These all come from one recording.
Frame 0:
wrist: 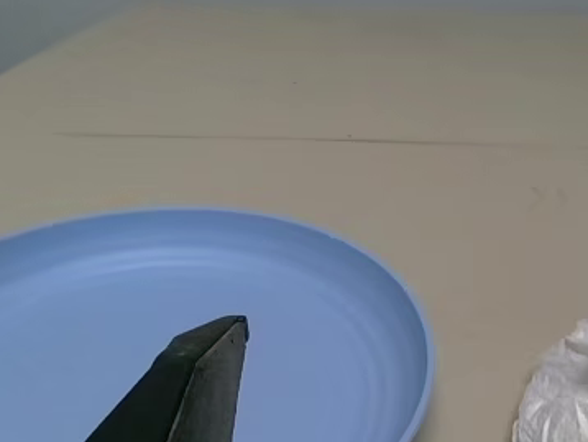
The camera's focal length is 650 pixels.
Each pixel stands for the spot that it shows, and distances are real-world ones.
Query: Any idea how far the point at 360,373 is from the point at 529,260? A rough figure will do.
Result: 13 centimetres
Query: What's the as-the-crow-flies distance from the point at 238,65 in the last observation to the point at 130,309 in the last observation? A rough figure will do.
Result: 44 centimetres
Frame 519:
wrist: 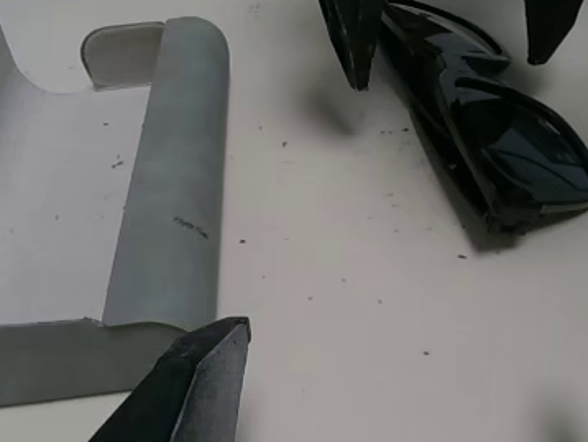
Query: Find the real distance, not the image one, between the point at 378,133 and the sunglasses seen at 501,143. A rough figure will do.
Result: 5 centimetres
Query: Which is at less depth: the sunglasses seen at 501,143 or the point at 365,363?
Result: the point at 365,363
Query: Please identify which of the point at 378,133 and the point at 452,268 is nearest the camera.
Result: the point at 452,268
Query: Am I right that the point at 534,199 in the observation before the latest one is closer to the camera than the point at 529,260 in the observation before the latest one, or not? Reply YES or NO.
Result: NO
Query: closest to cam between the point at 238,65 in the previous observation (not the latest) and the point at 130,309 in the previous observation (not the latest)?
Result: the point at 130,309 in the previous observation (not the latest)
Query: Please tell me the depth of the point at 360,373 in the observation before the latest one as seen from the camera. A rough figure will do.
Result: 21 centimetres
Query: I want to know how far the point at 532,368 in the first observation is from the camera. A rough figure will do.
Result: 23 centimetres
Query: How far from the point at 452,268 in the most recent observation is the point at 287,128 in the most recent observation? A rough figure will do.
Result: 9 centimetres
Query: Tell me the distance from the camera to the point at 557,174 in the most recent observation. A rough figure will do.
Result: 19 centimetres
